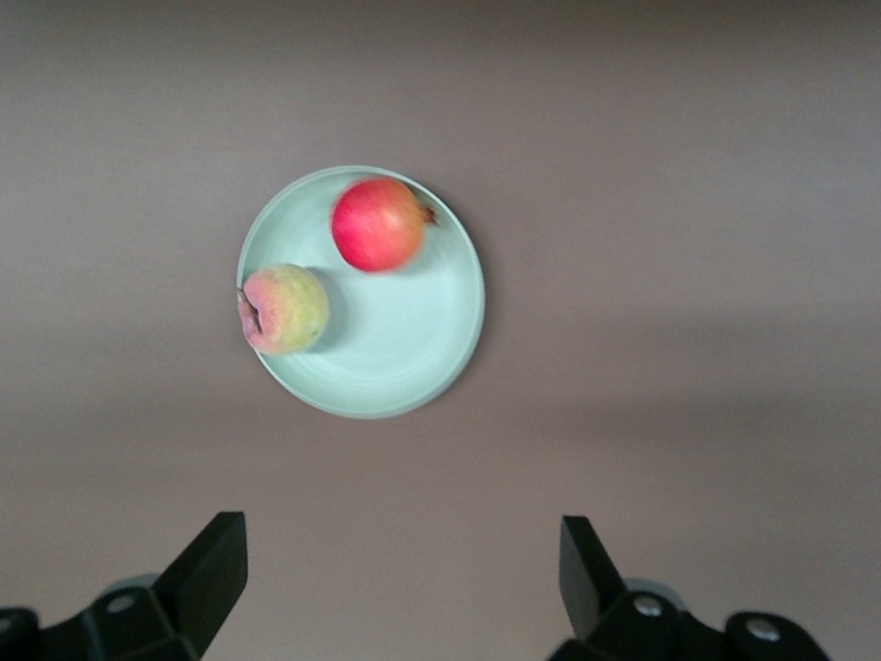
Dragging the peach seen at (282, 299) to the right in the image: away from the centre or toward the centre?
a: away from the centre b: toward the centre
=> b
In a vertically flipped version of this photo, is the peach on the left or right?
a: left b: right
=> a
